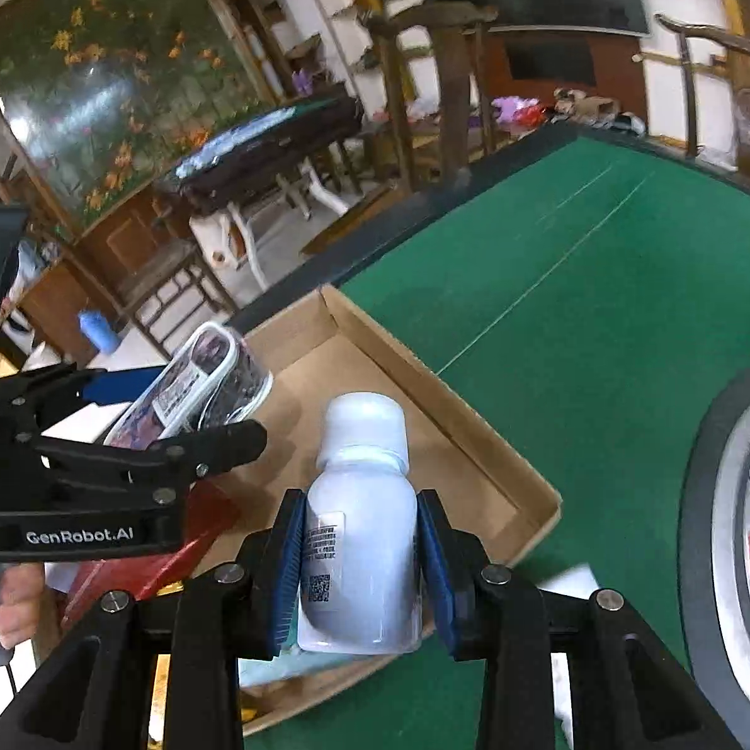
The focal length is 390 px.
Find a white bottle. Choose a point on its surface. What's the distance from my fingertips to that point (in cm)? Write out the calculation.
Where the fingertips would meet: pixel (360, 507), depth ~ 12.9 cm
White bottle: pixel (361, 602), depth ~ 8.9 cm
Ahead = object depth - fingertip depth = 8.9 - 12.9 = -4.0 cm
Right of the fingertips ~ 0.0 cm
Down from the fingertips ~ 1.5 cm
Total distance = sqrt(ahead**2 + right**2 + down**2) = sqrt((-4.0)**2 + 0.0**2 + 1.5**2) = 4.3 cm
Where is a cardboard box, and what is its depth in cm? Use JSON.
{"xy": [322, 349], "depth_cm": 27.2}
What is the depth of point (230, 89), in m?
2.138
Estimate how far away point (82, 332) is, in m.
2.231
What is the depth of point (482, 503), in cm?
16.8
